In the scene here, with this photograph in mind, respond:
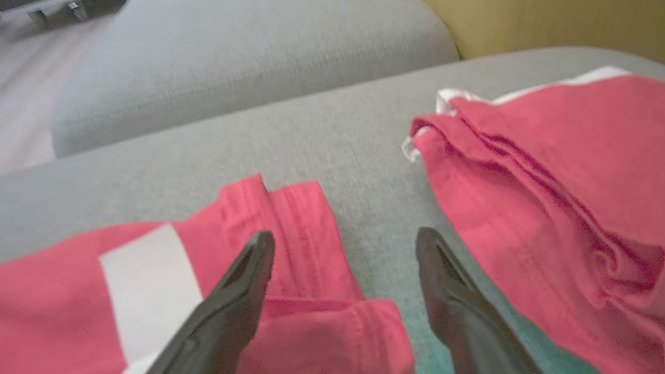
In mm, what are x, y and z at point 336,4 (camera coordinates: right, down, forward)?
(6, -248, 493)

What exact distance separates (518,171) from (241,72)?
0.377 m

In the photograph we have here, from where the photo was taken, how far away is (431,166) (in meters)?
0.147

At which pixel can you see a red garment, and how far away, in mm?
(609,198), 107 mm

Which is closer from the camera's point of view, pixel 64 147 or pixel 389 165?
pixel 389 165

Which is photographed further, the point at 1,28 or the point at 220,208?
the point at 1,28

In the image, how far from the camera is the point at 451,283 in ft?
0.276

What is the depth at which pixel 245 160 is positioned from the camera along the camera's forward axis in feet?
0.745

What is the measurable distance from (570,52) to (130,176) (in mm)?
387

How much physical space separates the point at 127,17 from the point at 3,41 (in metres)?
2.373

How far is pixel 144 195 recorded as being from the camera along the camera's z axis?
21.4 centimetres

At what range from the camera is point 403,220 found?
0.167 meters

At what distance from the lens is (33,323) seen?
0.127m

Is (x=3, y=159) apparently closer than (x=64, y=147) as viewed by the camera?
No

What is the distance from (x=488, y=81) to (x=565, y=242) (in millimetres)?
211

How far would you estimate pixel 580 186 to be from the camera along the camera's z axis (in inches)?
4.34

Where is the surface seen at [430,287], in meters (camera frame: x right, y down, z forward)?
(0.025, 0.026, 0.088)

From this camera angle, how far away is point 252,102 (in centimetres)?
43.2
